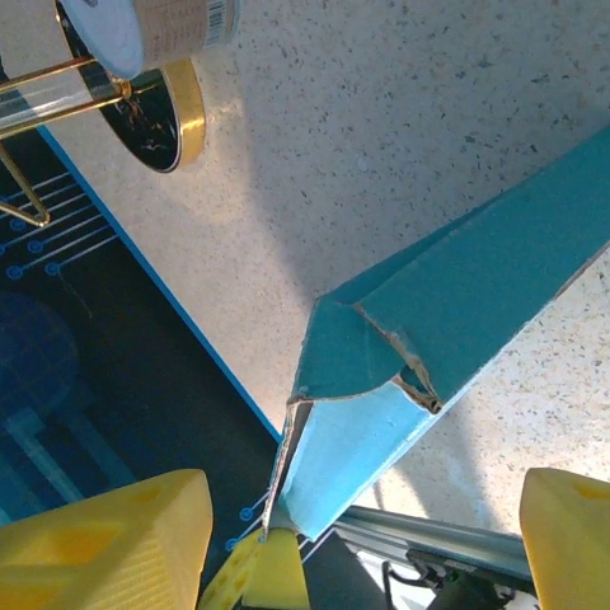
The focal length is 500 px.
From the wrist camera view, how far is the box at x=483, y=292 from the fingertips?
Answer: ~5.4 centimetres
